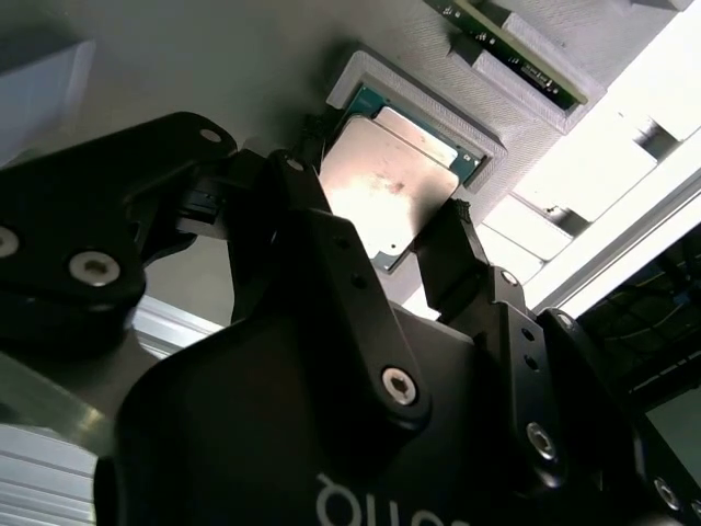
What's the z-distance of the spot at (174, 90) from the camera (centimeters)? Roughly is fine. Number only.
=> 14
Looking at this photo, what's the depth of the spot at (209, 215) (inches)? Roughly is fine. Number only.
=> 4
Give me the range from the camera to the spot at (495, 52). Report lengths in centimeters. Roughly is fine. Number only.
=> 11
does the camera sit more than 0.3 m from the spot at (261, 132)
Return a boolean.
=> False
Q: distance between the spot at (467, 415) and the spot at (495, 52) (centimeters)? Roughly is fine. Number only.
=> 9
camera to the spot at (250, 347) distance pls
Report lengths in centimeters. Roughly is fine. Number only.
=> 7
